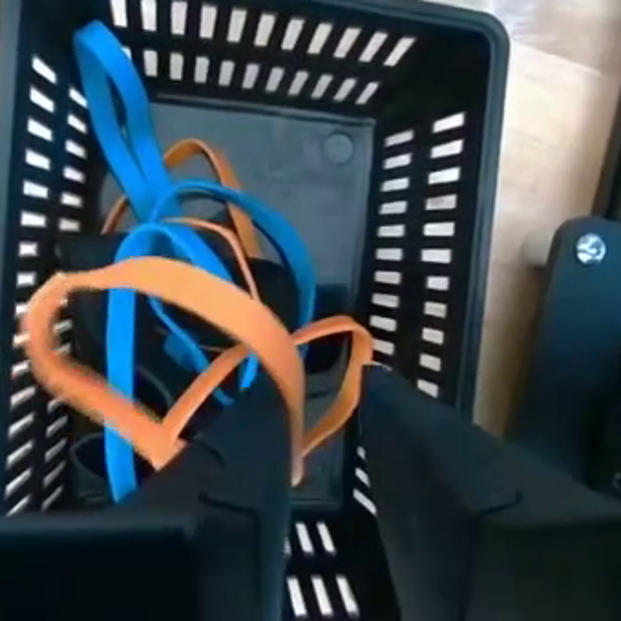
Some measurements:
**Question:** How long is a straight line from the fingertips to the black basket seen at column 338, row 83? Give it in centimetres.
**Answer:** 10

